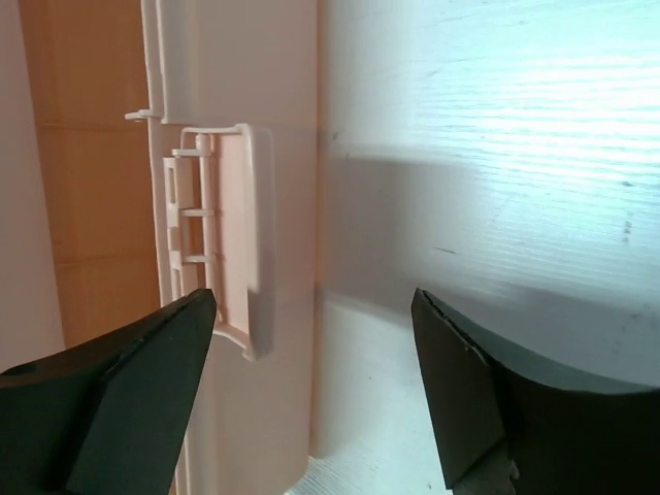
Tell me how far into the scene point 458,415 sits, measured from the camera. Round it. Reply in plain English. About 10 cm.
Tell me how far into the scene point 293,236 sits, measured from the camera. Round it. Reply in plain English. About 24 cm.
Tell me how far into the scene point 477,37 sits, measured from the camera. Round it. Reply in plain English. About 18 cm.
